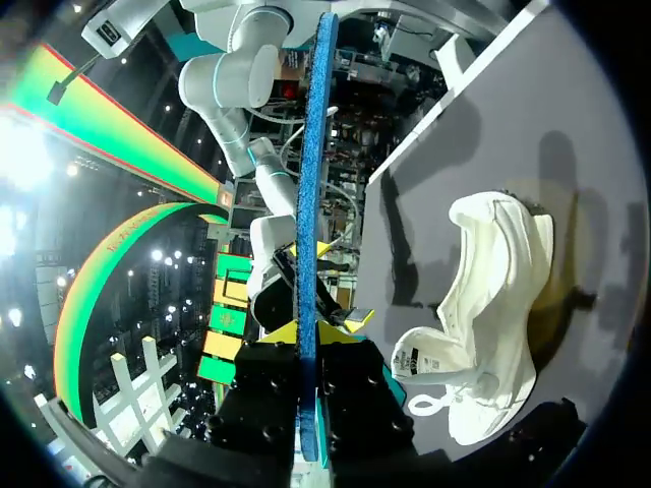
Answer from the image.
* **which farther point (417, 301) vs point (204, 282):** Point (204, 282)
* **camera depth of point (170, 306):** 16 feet
* **closer to camera (point (379, 219) vs point (164, 346)):** Point (379, 219)
* **point (362, 120) depth:** 8 feet
* **lens-to-point (398, 82) distance:** 6 feet
* **Euclidean point (417, 301)–point (398, 82):** 8 feet
